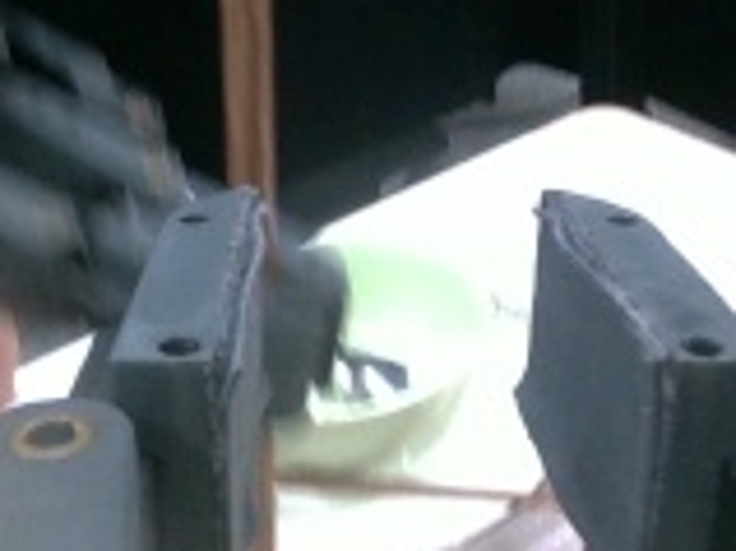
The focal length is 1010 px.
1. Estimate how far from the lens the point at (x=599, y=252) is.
9 centimetres.
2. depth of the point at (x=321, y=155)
Approximately 162 centimetres.
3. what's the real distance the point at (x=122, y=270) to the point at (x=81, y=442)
Just about 10 centimetres.
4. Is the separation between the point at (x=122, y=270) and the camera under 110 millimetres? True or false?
False
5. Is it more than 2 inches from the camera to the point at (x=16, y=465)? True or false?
True
